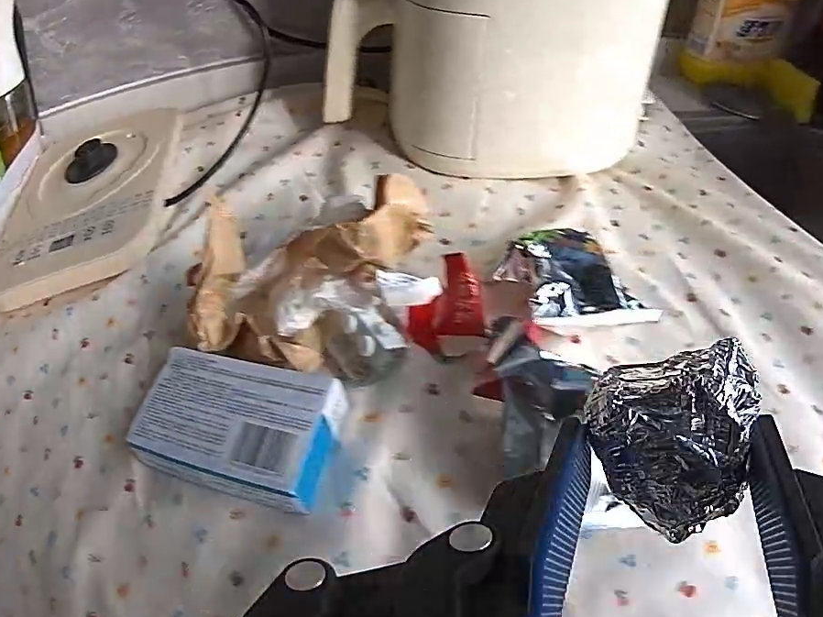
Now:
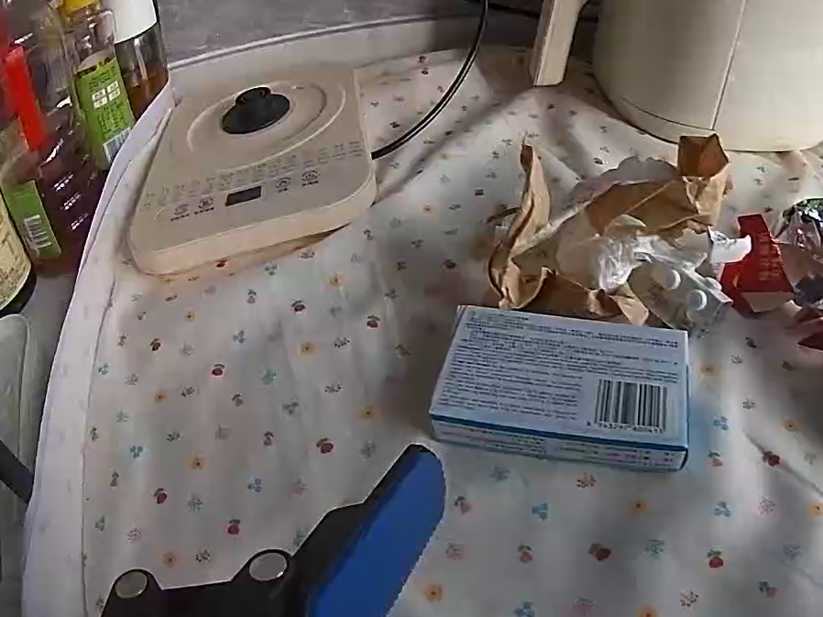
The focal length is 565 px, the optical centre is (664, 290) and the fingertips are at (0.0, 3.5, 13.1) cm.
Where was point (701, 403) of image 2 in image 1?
[350, 452]
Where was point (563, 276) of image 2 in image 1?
[253, 321]
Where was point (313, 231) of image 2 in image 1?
[104, 275]
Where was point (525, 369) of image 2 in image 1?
[196, 409]
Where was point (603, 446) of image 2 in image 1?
[236, 484]
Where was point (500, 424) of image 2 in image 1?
[168, 456]
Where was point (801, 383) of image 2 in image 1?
[469, 436]
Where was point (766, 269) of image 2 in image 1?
[461, 310]
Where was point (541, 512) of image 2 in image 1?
[201, 536]
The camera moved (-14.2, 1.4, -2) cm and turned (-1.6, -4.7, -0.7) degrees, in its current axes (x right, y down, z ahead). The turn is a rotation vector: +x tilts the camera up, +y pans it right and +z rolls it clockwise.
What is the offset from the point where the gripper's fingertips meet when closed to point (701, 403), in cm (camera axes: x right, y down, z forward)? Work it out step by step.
Same point in image 1: (350, 452)
Lens distortion: too large to triangulate
Depth by eye: about 25.5 cm
Right of the camera = (x - centre x) * depth / focal length = (701 - 664) * 25.5 / 565 = 1.7 cm
Down from the camera = (y - centre y) * depth / focal length = (403 - 290) * 25.5 / 565 = 5.1 cm
Offset = (right, down, depth) - fingertips = (1.7, 5.1, 25.5) - (0.0, 3.5, 13.1) = (1.7, 1.6, 12.4) cm
Between the fingers? no
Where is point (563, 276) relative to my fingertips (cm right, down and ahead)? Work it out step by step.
Same point in image 1: (253, 321)
Lens distortion: too large to triangulate
Depth by eye: about 27.9 cm
Right of the camera = (x - centre x) * depth / focal length = (563 - 664) * 27.9 / 565 = -5.0 cm
Down from the camera = (y - centre y) * depth / focal length = (276 - 290) * 27.9 / 565 = -0.7 cm
Offset = (right, down, depth) - fingertips = (-5.0, -0.7, 27.9) - (0.0, 3.5, 13.1) = (-5.0, -4.2, 14.8) cm
Between the fingers? no
